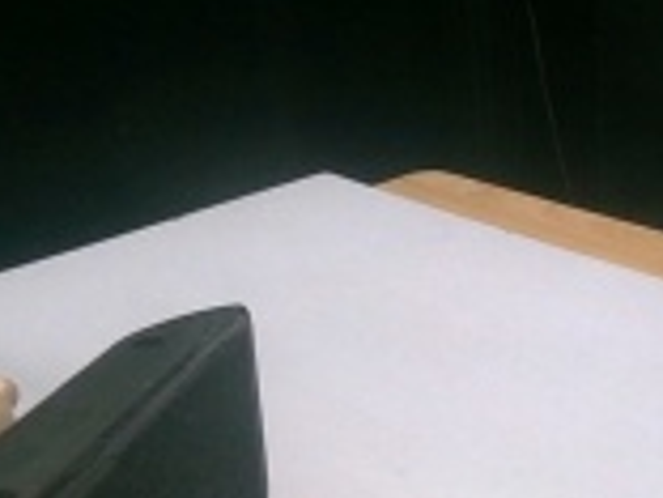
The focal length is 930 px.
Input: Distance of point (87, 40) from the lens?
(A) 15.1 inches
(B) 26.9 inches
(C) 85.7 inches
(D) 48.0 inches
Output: (D) 48.0 inches
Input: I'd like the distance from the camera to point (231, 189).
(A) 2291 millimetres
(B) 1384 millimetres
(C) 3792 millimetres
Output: (B) 1384 millimetres
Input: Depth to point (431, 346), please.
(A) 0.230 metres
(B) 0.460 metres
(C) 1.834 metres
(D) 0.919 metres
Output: (B) 0.460 metres
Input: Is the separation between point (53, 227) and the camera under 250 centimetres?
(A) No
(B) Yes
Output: (B) Yes
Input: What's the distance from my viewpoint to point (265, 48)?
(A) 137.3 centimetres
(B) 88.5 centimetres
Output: (A) 137.3 centimetres
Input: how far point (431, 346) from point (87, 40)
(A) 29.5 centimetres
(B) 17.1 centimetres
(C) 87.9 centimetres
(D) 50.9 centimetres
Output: (C) 87.9 centimetres
